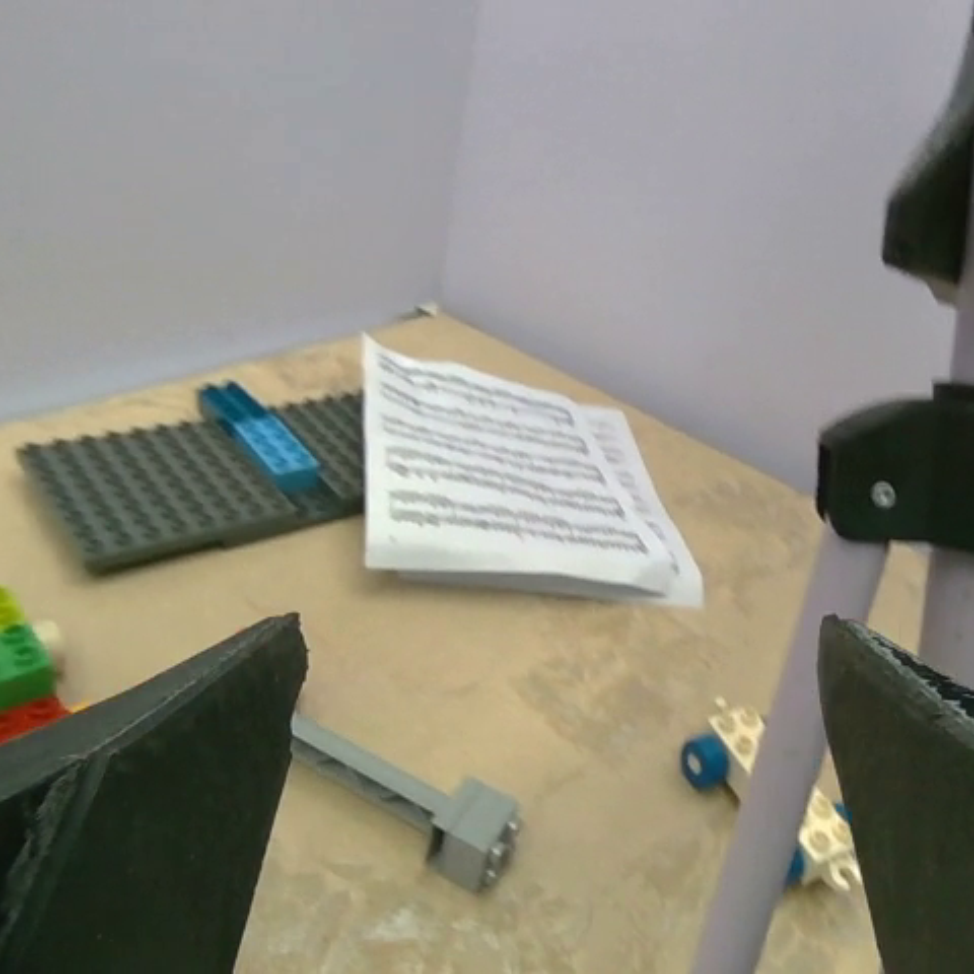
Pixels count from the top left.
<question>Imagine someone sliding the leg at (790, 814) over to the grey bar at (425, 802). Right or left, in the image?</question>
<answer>Left.</answer>
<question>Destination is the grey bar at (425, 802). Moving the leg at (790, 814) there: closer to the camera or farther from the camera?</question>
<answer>Farther.</answer>
